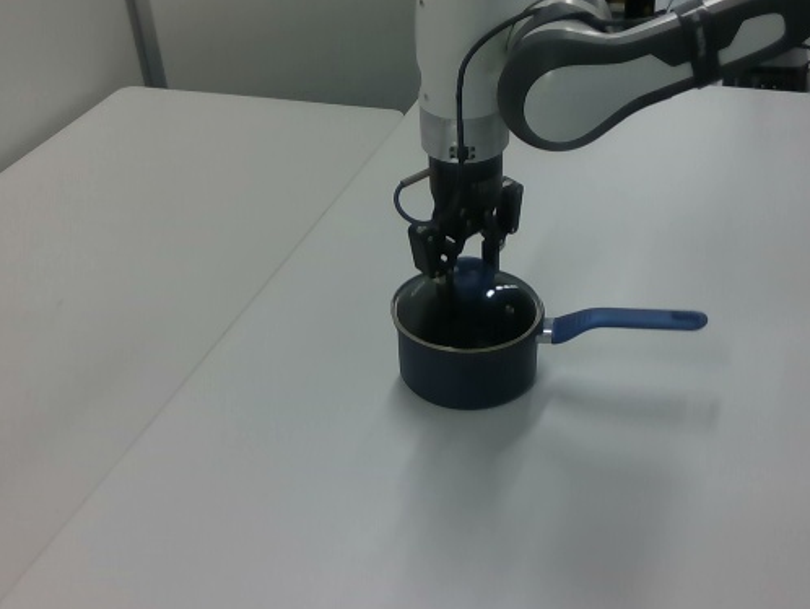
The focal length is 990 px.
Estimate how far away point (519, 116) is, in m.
0.82
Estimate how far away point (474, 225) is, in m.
1.03
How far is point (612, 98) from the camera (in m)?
0.80
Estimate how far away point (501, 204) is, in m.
1.07
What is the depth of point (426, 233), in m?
0.99
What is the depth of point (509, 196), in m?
1.05
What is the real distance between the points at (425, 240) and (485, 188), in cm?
7.9
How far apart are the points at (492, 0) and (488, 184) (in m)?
0.19
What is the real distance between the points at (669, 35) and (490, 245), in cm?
35.4
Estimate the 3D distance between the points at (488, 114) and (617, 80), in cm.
15.2
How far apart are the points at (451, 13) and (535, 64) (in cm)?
10.3
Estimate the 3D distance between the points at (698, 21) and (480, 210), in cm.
31.4
